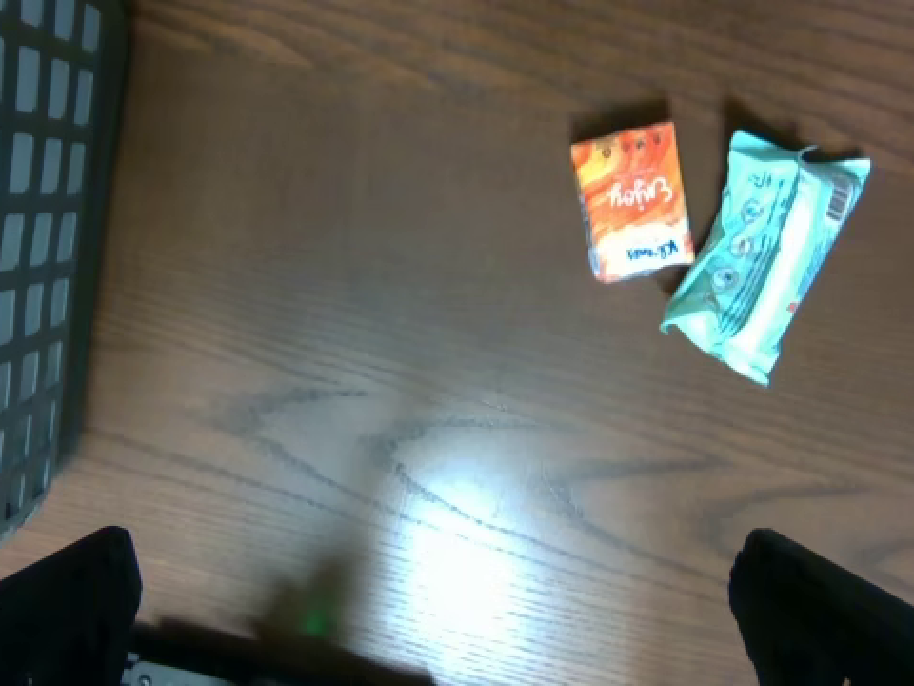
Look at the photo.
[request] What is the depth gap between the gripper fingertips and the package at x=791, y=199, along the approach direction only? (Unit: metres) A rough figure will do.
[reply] 0.25 metres
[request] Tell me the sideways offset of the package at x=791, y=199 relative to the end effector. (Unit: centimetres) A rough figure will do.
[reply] Right: 19 centimetres
